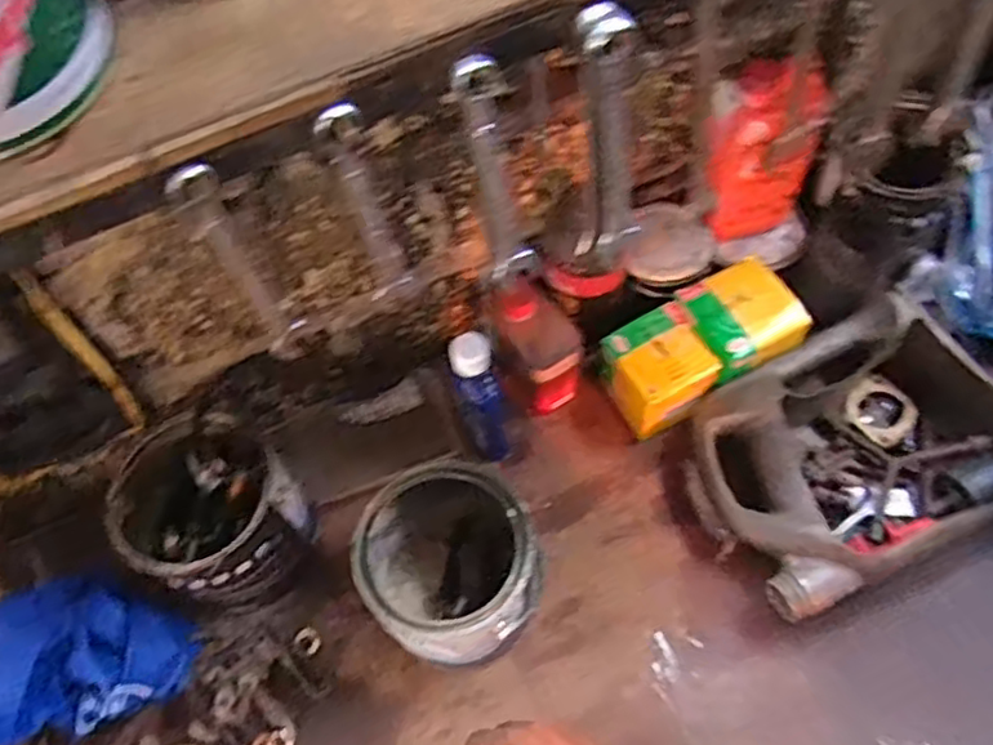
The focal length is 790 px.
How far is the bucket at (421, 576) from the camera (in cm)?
73.7
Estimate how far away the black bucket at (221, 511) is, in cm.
77.9
